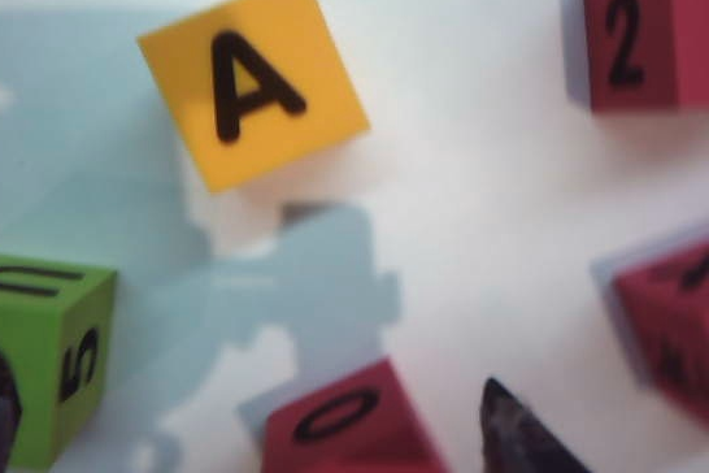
(1) If this shot were printed on clear film and looked at from the back, would the red cube at (647, 4) appear on the left or right of the block at (248, 73)?
A: left
B: right
Solution: A: left
(2) If a vertical line swept across the image from left to right, which would it hit last: the block at (248, 73) or the red cube at (647, 4)?
A: the block
B: the red cube
Solution: B: the red cube
